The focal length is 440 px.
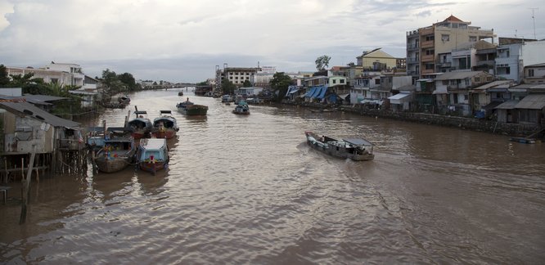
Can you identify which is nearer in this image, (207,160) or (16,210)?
(16,210)

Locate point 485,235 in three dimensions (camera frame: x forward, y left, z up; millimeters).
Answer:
(12281, -5954, -2868)

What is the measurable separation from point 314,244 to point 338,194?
16.7 ft

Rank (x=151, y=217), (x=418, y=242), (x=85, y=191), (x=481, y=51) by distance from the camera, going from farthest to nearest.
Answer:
(x=481, y=51) > (x=85, y=191) > (x=151, y=217) > (x=418, y=242)

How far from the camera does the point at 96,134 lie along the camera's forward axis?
26328 mm

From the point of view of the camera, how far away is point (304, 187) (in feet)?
57.9

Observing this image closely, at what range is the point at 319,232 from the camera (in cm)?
1262

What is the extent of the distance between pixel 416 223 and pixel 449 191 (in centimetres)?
413

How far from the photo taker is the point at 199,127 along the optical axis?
41031 mm

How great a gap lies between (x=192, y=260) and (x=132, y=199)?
5.97m

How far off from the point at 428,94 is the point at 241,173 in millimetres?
28144

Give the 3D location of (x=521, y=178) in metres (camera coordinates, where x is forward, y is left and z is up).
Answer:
(18.66, -10.57, -1.96)

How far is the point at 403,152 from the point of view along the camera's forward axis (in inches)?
998

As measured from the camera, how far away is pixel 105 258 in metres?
10.9

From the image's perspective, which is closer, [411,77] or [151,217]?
[151,217]

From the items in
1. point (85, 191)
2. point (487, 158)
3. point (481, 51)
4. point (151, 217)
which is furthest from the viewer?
point (481, 51)

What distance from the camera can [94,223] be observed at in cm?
1341

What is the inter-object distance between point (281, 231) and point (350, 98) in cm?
5067

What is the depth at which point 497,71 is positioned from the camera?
37531mm

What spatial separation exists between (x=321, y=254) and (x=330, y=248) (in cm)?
49

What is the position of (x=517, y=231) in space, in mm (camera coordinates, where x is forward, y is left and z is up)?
(12523, -6980, -2832)

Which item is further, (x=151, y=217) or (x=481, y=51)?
(x=481, y=51)

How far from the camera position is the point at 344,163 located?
878 inches
